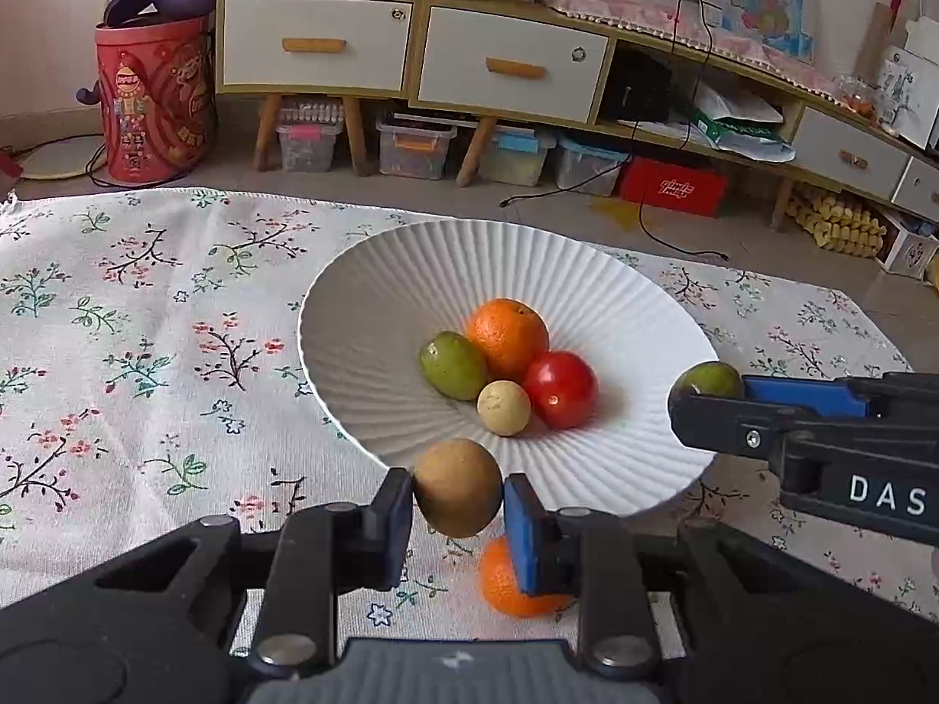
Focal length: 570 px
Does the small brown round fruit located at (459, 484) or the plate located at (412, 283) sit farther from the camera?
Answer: The plate.
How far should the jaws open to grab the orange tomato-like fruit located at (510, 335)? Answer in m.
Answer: ~0.038 meters.
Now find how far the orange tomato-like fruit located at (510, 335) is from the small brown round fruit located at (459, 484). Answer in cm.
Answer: ~14.0 centimeters.
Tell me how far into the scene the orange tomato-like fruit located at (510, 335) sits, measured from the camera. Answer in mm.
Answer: ~279 millimeters.
